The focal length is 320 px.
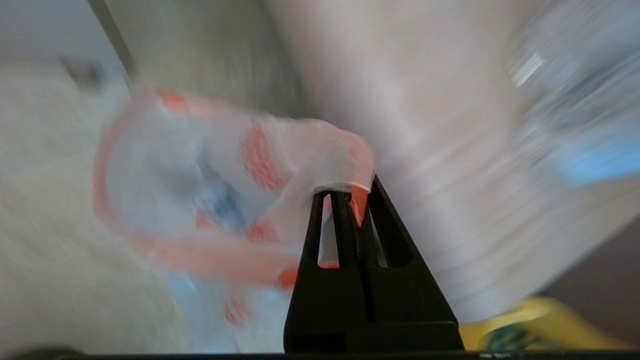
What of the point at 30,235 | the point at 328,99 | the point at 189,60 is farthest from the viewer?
the point at 189,60

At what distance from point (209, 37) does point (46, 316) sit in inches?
21.68

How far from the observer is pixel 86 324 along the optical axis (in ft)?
1.56

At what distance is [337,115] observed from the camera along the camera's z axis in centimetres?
21.2

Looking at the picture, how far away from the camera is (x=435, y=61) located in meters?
0.21

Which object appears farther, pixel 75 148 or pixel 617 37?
pixel 75 148

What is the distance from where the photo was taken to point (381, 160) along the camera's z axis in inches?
8.12

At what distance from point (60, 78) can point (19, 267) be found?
317 mm

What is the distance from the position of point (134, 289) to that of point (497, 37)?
569 millimetres

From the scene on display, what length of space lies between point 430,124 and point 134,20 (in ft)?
1.93

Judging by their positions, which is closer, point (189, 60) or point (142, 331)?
point (142, 331)

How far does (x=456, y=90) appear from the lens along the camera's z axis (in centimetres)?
21.2

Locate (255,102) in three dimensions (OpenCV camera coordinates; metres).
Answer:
(-0.130, -0.163, 0.662)

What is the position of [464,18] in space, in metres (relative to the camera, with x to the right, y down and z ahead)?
(0.102, -0.113, 0.219)

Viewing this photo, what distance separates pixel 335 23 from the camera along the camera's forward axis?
0.656ft

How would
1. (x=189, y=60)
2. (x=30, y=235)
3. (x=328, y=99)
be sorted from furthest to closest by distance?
(x=189, y=60) → (x=30, y=235) → (x=328, y=99)

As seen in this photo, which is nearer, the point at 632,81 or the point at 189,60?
the point at 632,81

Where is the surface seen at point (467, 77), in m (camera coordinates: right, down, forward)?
(0.101, -0.070, 0.215)

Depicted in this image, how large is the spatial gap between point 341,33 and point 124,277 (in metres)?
0.50

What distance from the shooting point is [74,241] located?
0.49 metres

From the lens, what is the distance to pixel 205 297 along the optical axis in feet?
1.72

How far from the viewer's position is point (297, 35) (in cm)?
21.0

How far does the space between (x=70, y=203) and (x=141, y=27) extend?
338mm
